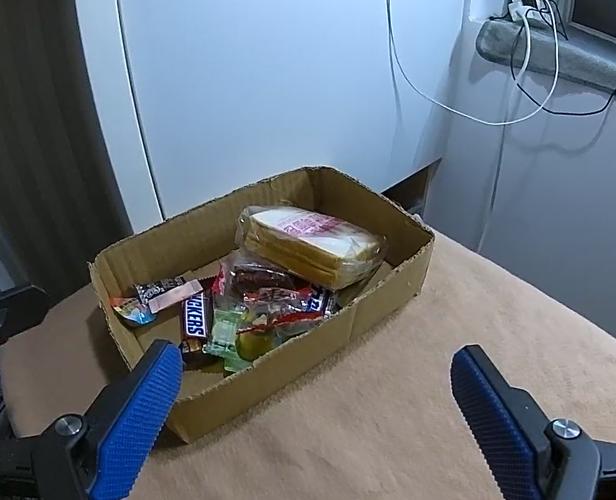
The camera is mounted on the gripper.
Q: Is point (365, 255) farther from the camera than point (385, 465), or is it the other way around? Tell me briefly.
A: Between point (365, 255) and point (385, 465), the one lying at greater depth is point (365, 255).
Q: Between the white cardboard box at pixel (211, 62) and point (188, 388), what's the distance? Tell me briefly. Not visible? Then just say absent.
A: absent
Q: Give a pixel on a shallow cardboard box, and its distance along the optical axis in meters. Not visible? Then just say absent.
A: (284, 376), 0.264 m
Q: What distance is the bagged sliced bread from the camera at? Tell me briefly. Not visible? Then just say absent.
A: The bagged sliced bread is at a depth of 0.307 m.
